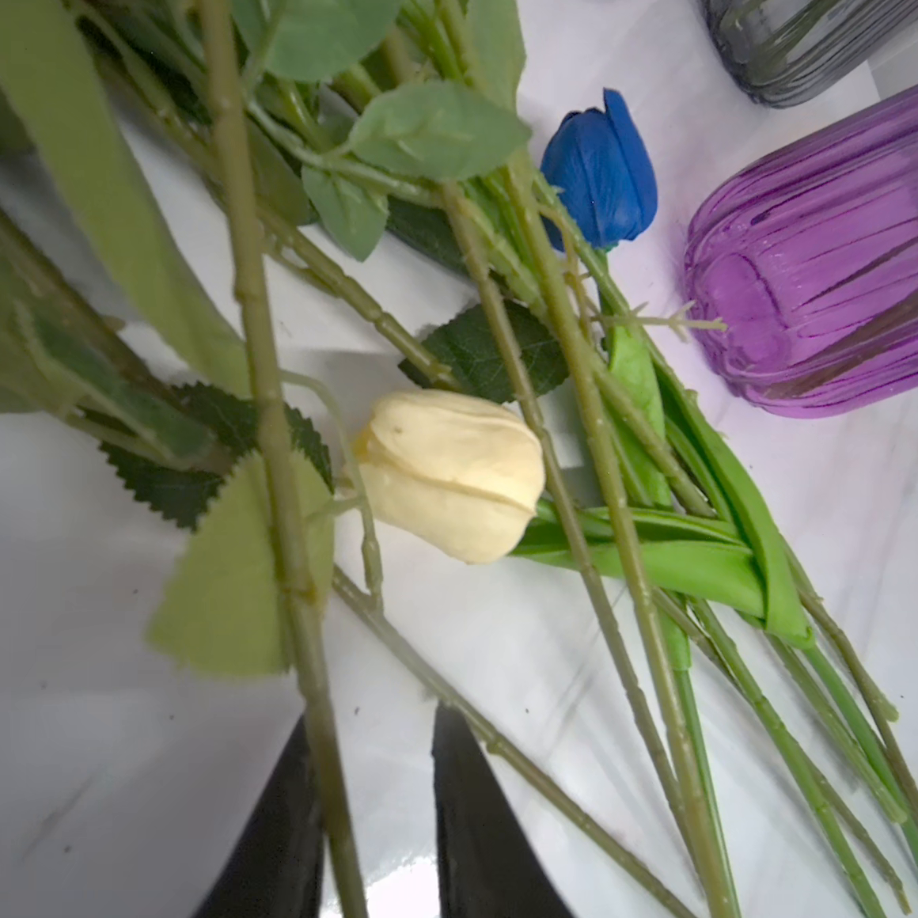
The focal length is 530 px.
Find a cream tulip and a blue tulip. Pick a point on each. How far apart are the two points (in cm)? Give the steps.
Cream tulip: pixel (454, 470), depth ≈ 10.3 cm
Blue tulip: pixel (602, 171), depth ≈ 15.9 cm
Difference in the image plane ≈ 9.6 cm
Depth difference = 15.9 - 10.3 = 5.6 cm
Straight-line distance = √(difference in the image plane² + depth difference²) = √(9.6² + 5.6²) = 11.1 cm
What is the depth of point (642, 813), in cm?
15.0
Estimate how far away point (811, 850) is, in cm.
18.8
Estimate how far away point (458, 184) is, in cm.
10.9
